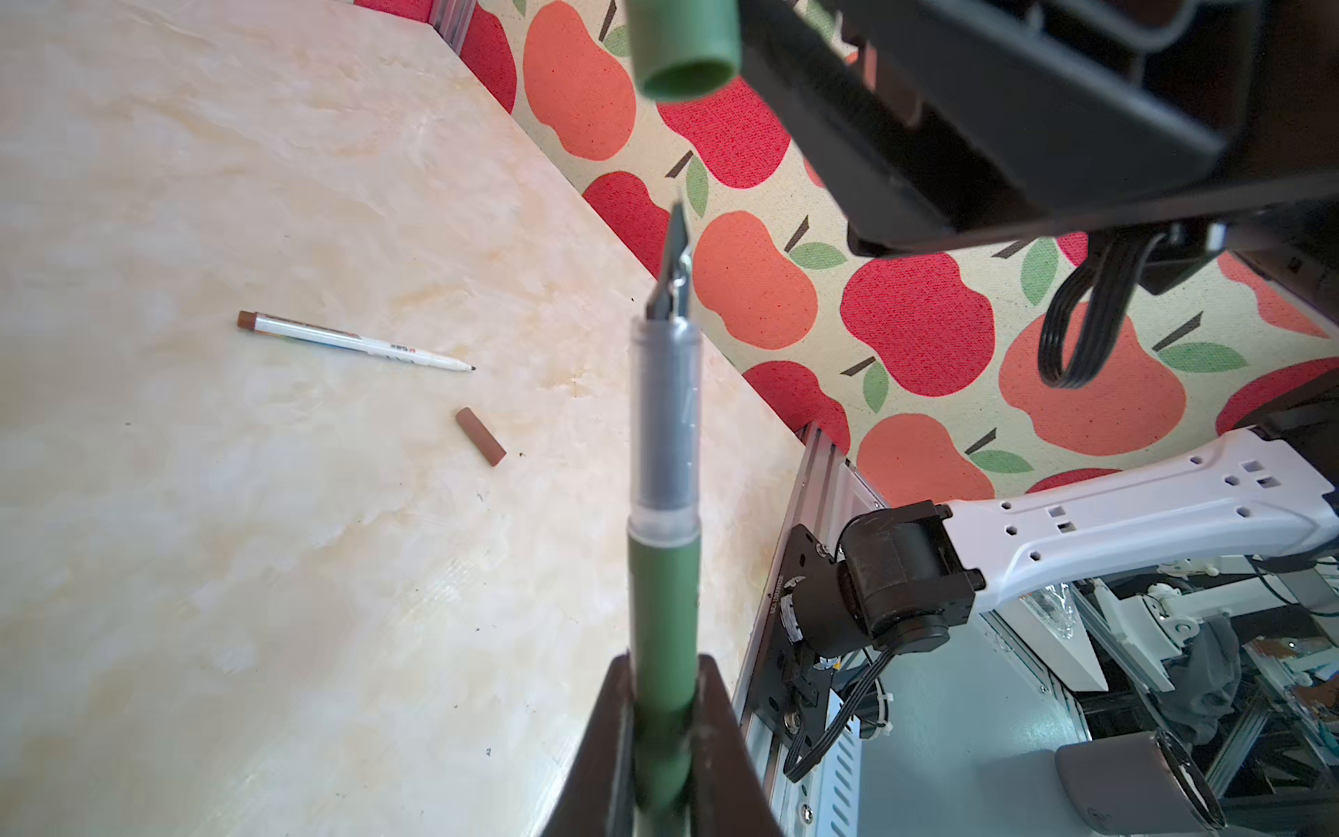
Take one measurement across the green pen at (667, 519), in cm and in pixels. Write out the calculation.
Actual span ≈ 1.1 cm
Edge pixels: (628, 519), (699, 519)
Span in pixels = 699 - 628 = 71 px
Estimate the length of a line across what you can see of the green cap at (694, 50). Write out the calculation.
Actual span ≈ 1.3 cm
Edge pixels: (631, 50), (740, 50)
Span in pixels = 740 - 631 = 109 px
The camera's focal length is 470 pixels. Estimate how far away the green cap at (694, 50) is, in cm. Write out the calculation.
Distance = focal length * actual span / span in pixels = 470 * 1.3 / 109 = 5.6 cm
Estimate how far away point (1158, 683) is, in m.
0.938
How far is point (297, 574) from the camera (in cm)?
22.4
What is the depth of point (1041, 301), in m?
0.513
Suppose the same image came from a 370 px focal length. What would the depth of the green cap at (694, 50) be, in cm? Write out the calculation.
Distance = focal length * actual span / span in pixels = 370 * 1.3 / 109 = 4.4 cm
